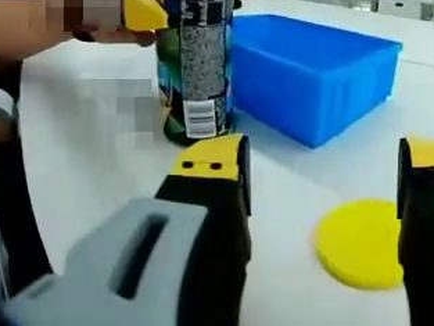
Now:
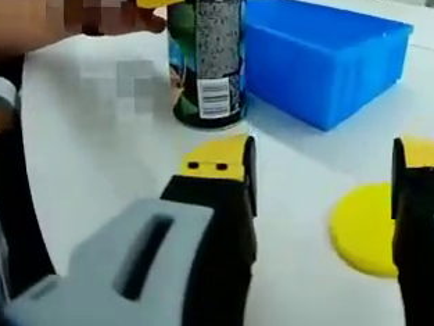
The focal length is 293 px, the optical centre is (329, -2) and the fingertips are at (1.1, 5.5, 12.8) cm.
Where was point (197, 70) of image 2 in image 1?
[183, 91]
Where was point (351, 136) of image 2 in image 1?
[340, 153]
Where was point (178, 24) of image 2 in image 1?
[163, 46]
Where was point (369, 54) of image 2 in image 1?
[358, 73]
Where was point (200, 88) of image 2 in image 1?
[186, 109]
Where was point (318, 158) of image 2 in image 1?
[306, 175]
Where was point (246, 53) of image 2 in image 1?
[233, 74]
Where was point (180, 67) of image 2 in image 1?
[167, 88]
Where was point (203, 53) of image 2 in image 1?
[188, 75]
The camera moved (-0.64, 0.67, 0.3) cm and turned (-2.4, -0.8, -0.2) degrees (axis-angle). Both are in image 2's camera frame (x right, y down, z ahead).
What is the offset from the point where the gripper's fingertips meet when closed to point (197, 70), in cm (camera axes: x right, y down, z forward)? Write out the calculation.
Same point in image 1: (183, 91)
Lens distortion: too large to triangulate
Estimated depth ≈ 19.4 cm
Right of the camera ≈ -9.6 cm
Down from the camera ≈ 5.2 cm
From the fingertips = (right, down, depth) − fingertips = (-9.6, 5.2, 19.4) − (1.1, 5.5, 12.8) = (-10.7, -0.3, 6.6) cm
If I closed now, would that point be between the fingertips? no
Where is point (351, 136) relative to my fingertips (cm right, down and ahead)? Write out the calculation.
Same point in image 1: (340, 153)
Lens distortion: too large to triangulate
Estimated depth ≈ 22.6 cm
Right of the camera ≈ 1.8 cm
Down from the camera ≈ 11.6 cm
From the fingertips = (right, down, depth) − fingertips = (1.8, 11.6, 22.6) − (1.1, 5.5, 12.8) = (0.7, 6.1, 9.8) cm
If I closed now, would that point be between the fingertips? no
